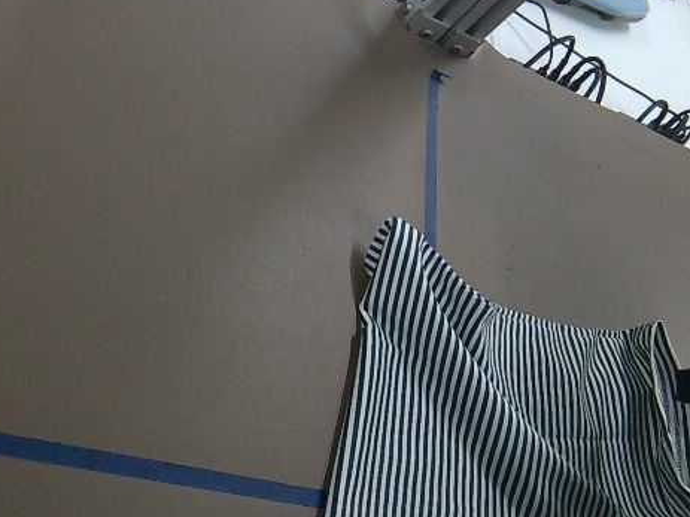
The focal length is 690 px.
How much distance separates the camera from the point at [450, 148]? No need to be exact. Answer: 557 millimeters
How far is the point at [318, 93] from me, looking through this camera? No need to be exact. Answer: 505 millimeters
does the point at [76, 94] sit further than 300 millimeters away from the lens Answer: yes
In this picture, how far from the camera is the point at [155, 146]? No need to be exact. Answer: 421 millimeters
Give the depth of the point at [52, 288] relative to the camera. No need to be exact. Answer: 360 millimeters
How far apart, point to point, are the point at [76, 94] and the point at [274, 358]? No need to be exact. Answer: 198 millimeters
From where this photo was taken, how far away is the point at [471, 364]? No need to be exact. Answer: 455 millimeters
